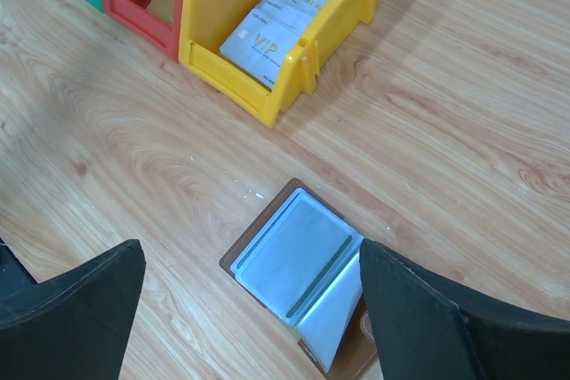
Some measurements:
(1) What is the separation between the fingertips and the yellow bin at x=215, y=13 (m)?
Solution: 0.281
(2) What is the separation between the fingertips and the brown card holder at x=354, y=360 (m)?
Solution: 0.154
(3) What is the separation between the fingertips and the pale VIP card at x=256, y=47 (m)?
Solution: 0.271
